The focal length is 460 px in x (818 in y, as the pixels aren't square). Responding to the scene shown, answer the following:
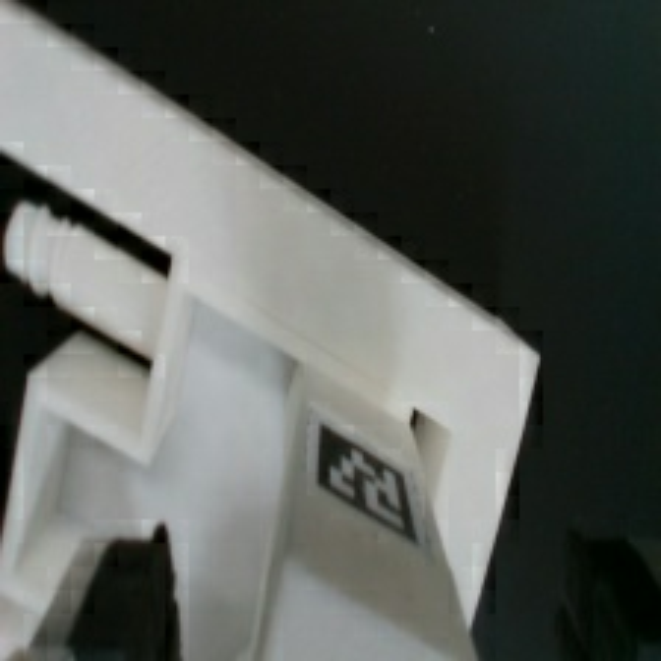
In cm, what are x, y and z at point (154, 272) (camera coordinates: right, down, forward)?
(-5.4, -0.9, 14.0)

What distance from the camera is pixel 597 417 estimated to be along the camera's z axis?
16.8cm

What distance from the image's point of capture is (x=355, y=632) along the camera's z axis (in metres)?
0.070

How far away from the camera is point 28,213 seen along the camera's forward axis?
5.22 inches

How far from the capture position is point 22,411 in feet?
0.507

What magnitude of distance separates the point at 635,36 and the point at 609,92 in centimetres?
1.3

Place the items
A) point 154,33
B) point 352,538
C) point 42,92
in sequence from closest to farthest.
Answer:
point 352,538 → point 42,92 → point 154,33

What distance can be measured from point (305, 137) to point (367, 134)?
20 mm

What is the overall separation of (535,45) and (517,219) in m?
0.032

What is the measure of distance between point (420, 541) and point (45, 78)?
0.110 metres

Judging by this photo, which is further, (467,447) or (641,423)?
(641,423)

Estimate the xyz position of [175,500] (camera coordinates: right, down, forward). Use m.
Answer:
(-0.055, 0.034, 0.160)

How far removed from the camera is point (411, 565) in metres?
0.082

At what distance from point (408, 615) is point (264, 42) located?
111 mm

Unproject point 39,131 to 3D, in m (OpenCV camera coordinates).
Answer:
(-0.075, -0.028, 0.118)

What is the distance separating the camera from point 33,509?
0.458 feet

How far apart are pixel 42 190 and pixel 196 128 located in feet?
0.203

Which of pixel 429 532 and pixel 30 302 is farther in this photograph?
pixel 30 302

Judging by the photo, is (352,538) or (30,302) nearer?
(352,538)

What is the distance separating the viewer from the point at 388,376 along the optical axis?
0.132 m

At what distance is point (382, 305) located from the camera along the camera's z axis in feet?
0.424

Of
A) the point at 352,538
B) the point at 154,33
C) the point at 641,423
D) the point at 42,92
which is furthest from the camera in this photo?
the point at 641,423

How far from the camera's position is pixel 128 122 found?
119 mm
